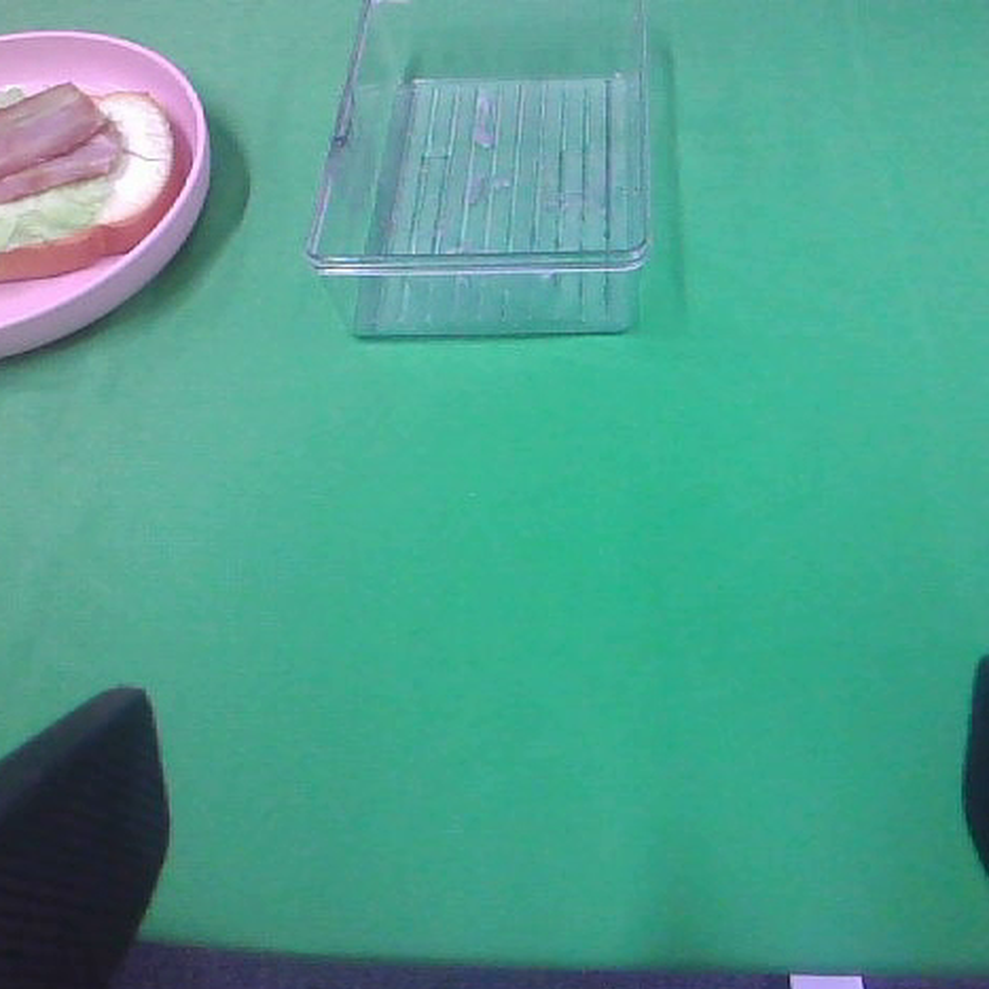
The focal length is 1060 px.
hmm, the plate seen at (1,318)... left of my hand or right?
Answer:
Left.
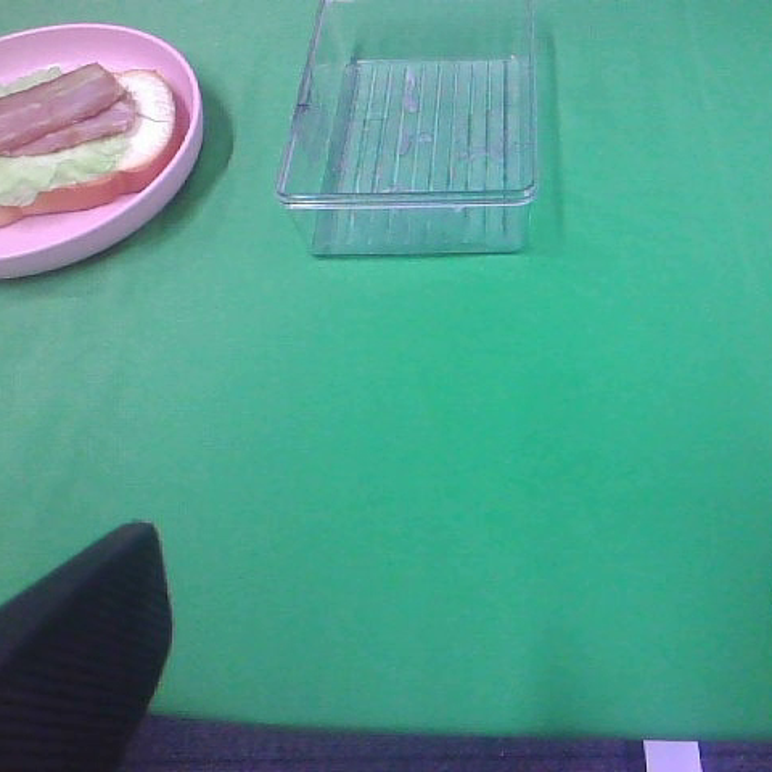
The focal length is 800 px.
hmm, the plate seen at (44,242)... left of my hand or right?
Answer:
Left.
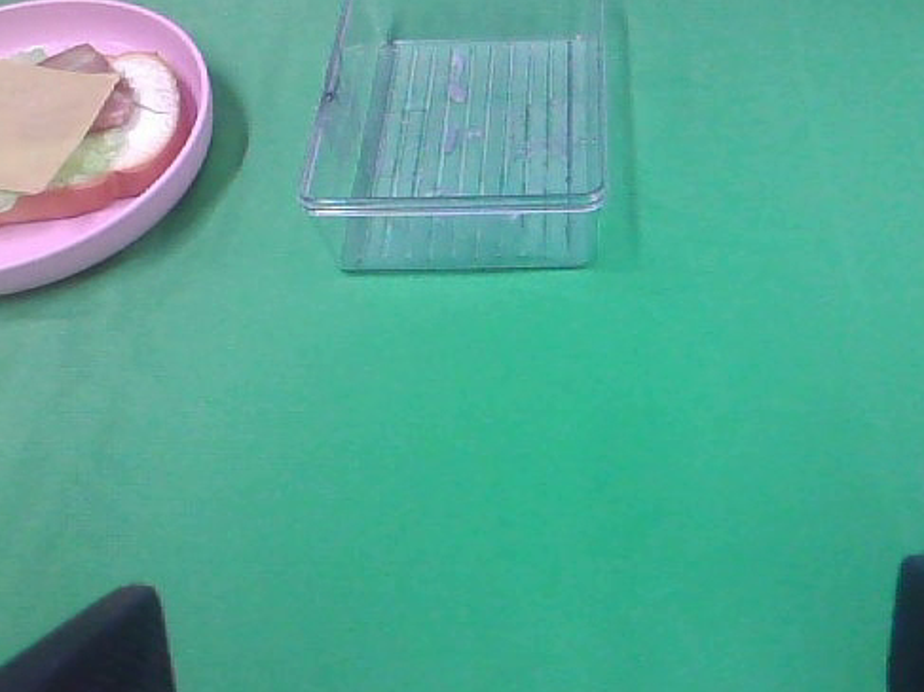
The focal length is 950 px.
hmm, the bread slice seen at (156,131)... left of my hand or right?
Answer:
Left.
